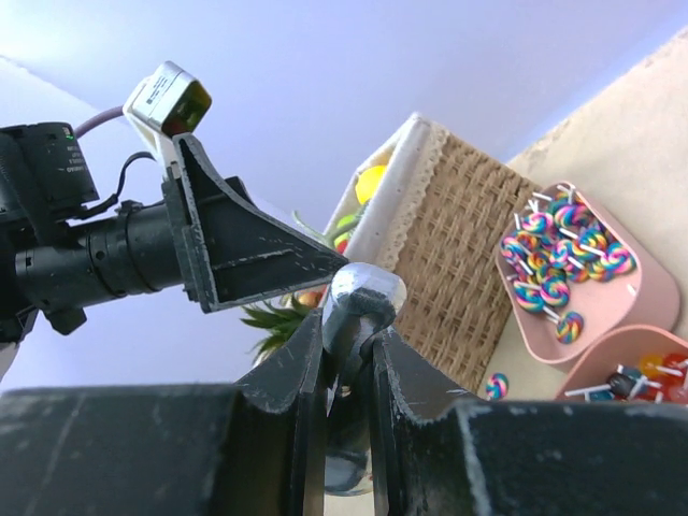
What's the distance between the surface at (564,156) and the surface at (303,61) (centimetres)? 38.7
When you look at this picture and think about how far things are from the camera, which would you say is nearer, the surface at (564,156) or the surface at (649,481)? surface at (649,481)
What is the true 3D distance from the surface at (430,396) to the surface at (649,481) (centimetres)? 5.2
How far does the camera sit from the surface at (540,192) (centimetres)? 40.5
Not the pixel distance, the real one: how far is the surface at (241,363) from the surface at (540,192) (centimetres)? 65.8
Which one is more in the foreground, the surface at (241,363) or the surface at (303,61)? surface at (303,61)
